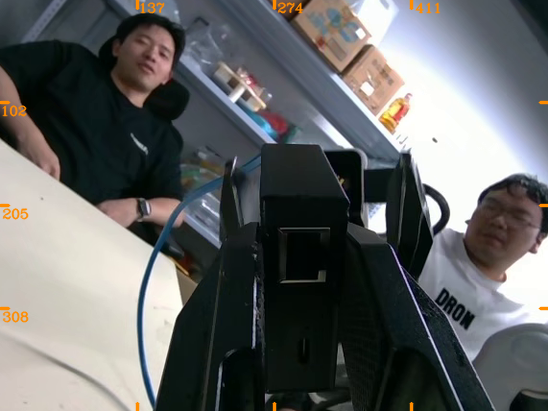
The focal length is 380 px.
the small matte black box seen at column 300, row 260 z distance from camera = 0.093 metres.
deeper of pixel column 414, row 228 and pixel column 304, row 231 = Pixel column 414, row 228.
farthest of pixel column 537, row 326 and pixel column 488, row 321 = Pixel column 488, row 321.
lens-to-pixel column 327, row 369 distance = 0.103 metres.
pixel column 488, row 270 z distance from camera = 0.953 metres.
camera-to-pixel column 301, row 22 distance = 1.403 metres.
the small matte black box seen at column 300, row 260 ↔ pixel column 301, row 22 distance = 1.486 metres.
